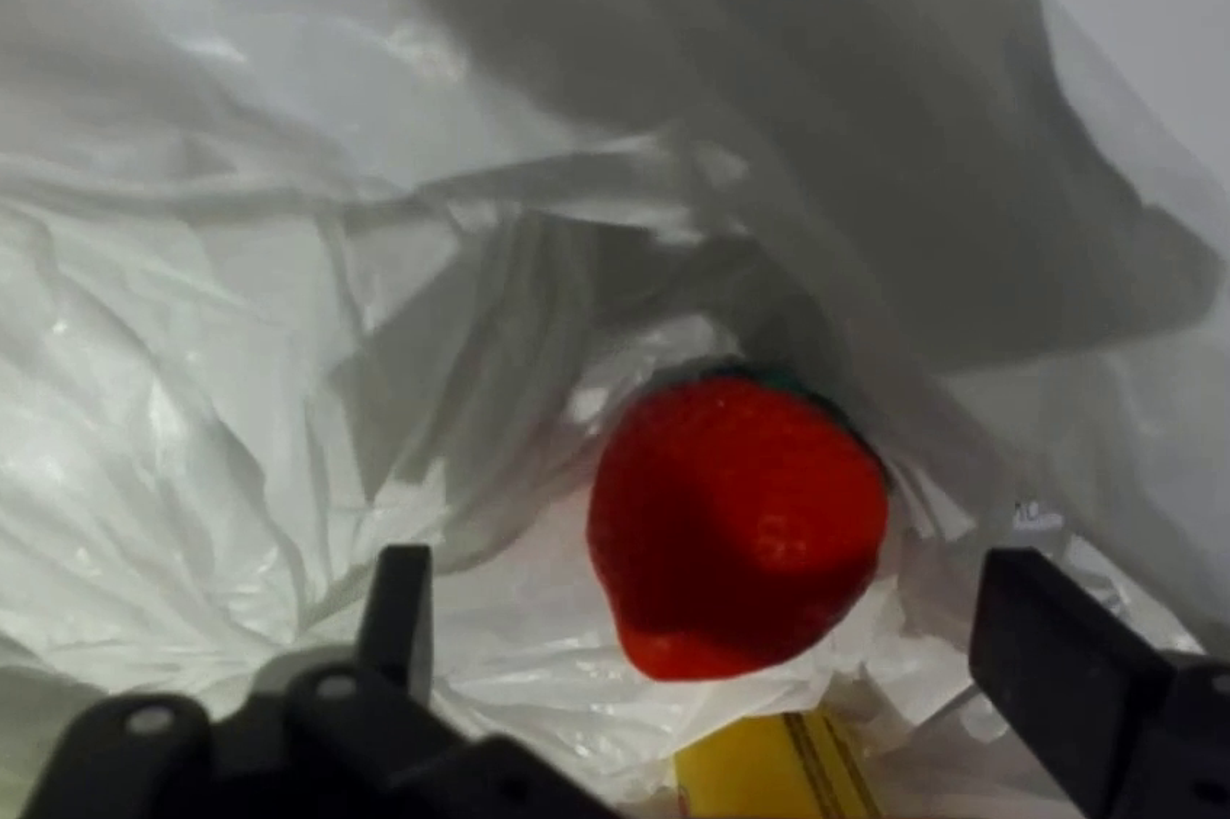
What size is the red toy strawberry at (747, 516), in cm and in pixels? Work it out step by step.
Actual size ≈ 4.6 cm
Edge pixels: (595, 564), (883, 475)
Apparent size = √((883 - 595)² + (564 - 475)²) = 301 px
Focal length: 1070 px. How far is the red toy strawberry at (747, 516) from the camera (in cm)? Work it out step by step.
Depth = focal length · actual size / apparent size = 1070 · 4.6 / 301 = 16.4 cm
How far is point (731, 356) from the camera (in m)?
0.169
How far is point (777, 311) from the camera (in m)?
0.165
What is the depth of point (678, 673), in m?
0.165
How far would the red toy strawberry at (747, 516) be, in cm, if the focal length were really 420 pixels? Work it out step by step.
Depth = focal length · actual size / apparent size = 420 · 4.6 / 301 = 6.4 cm
